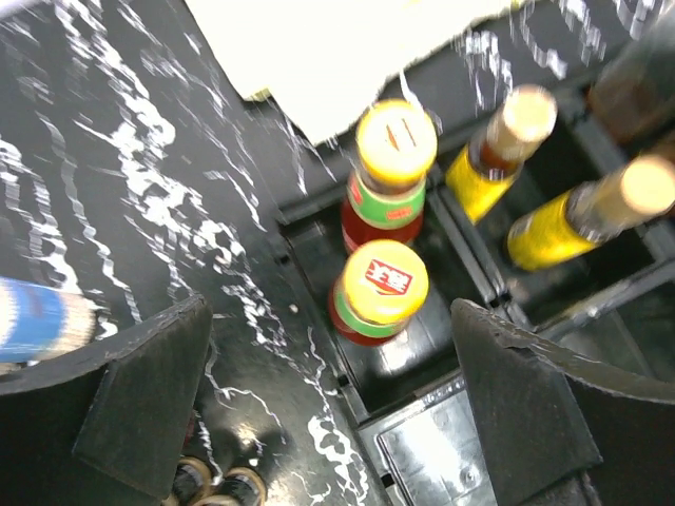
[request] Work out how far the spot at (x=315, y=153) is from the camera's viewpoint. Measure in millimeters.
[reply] 382 mm
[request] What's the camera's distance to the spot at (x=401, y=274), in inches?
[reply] 6.4 in
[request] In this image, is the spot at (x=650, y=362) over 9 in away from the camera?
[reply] Yep
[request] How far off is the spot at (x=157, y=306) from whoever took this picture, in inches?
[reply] 13.9 in
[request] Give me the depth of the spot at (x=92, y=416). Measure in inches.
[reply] 2.9 in
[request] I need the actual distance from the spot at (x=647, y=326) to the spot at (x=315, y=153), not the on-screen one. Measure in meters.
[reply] 0.306 m
